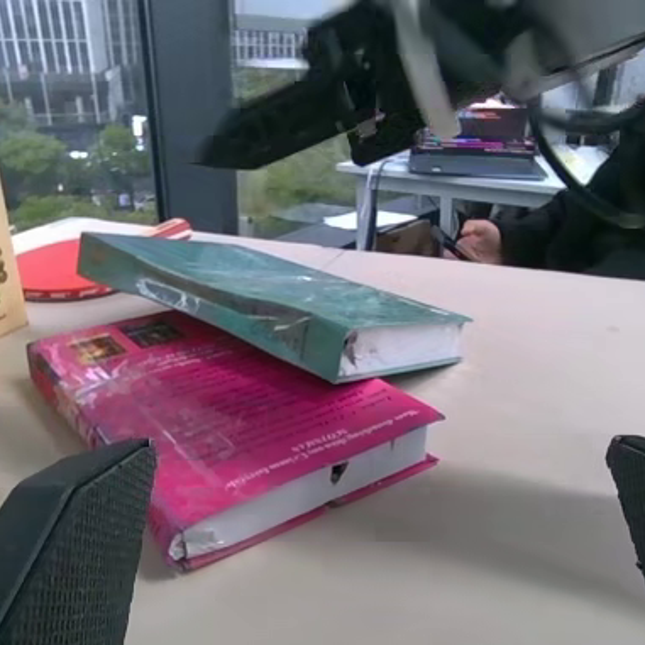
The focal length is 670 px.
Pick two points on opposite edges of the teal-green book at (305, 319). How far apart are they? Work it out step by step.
Physical size ≈ 27.3 cm
Endpoints: (80, 249), (450, 365)
Size in pixels = √((450 − 80)² + (365 − 249)²) = 388 px
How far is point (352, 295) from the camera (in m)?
0.444
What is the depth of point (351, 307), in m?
0.411
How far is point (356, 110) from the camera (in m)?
0.276
